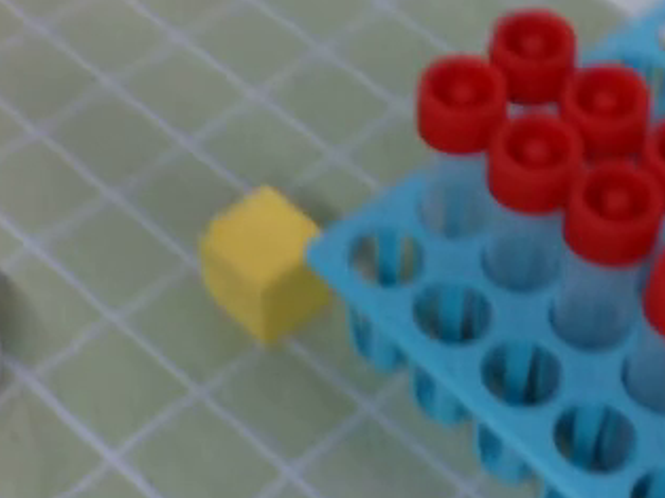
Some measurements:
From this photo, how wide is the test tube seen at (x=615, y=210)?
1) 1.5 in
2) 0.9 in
2
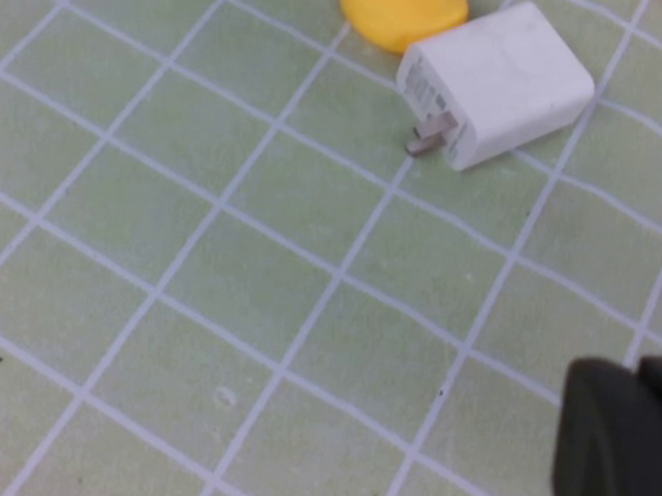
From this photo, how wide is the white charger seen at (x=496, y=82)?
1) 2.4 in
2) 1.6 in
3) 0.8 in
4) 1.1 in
1
